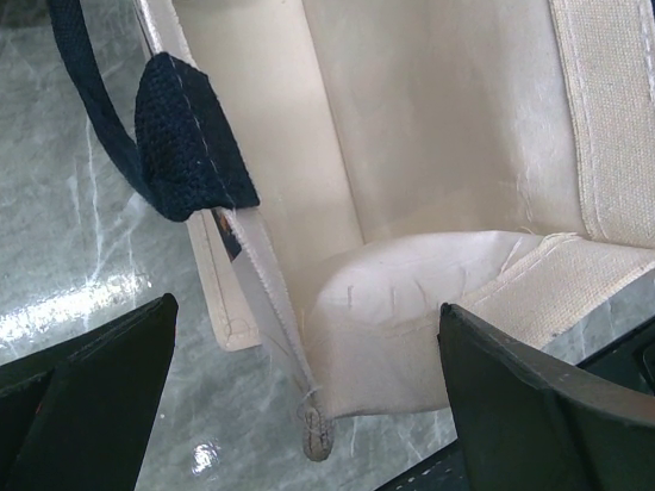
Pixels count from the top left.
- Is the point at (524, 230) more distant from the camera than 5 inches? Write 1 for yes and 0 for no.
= 1
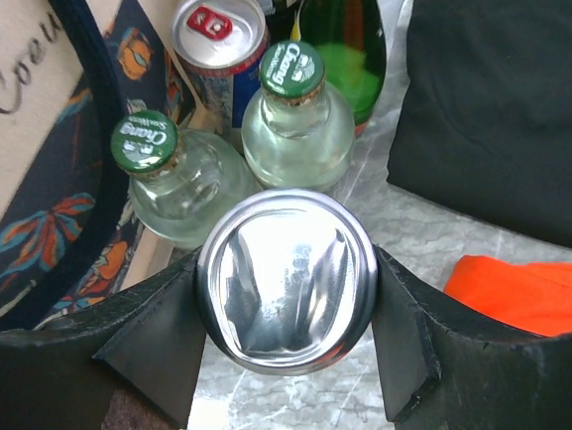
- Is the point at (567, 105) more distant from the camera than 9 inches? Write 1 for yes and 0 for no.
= 1
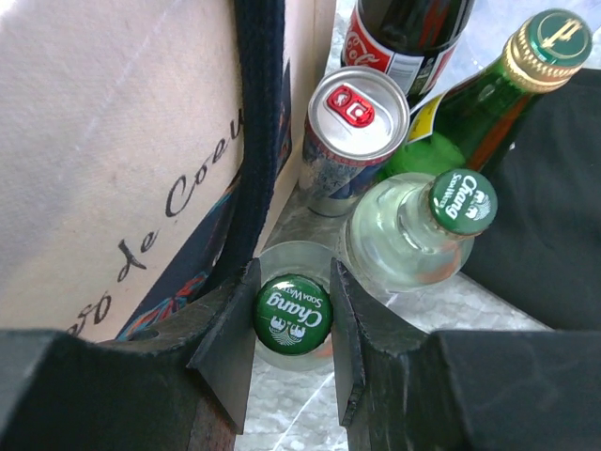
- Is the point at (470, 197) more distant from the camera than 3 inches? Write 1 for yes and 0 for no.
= 1
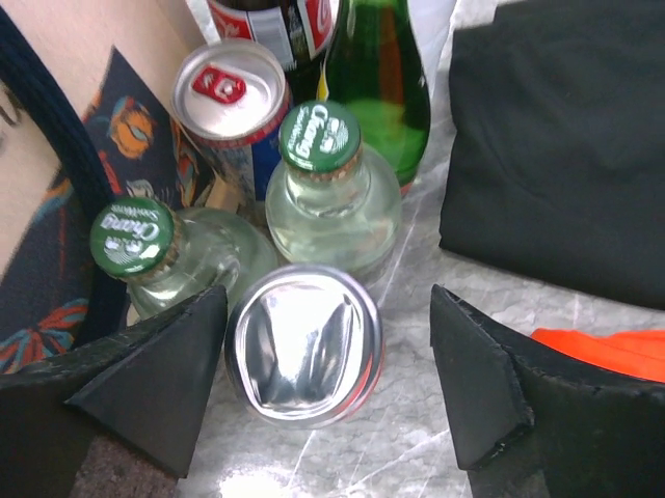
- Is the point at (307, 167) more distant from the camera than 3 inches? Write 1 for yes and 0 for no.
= 1
